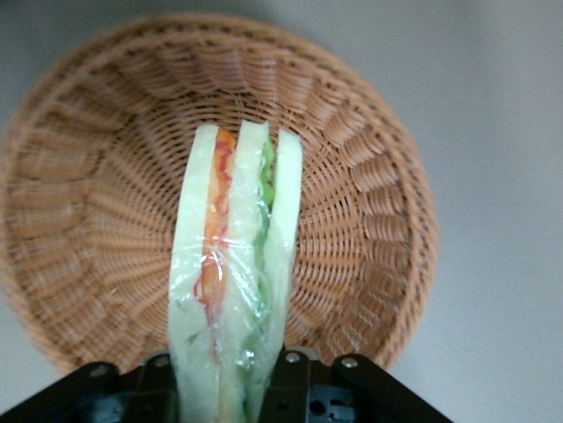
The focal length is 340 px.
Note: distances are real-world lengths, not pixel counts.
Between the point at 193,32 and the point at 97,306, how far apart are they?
0.725 feet

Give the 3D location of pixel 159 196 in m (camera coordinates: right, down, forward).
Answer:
(-0.094, -0.015, 0.259)

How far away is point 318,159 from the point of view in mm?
250

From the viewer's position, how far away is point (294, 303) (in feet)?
0.909

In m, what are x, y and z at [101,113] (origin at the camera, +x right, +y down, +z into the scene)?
(-0.124, -0.070, 0.230)

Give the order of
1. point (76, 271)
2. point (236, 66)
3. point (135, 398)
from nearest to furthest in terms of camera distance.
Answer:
1. point (135, 398)
2. point (236, 66)
3. point (76, 271)

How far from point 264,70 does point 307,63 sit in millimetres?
30

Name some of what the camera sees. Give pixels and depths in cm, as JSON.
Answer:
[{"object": "basket", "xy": [106, 159], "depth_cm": 25.3}, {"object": "sandwich", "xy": [235, 291], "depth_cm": 11.5}]

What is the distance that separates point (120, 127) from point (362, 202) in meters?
0.185

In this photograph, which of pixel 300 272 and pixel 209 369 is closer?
pixel 209 369

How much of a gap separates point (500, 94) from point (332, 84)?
0.451 feet

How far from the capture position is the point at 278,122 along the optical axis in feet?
0.803

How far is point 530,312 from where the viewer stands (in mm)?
290

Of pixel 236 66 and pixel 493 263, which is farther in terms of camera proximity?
pixel 493 263

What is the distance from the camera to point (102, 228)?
268mm

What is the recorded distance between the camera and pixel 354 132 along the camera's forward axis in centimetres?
22.0

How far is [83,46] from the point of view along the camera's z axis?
195 mm

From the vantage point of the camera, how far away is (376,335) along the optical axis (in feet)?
0.813
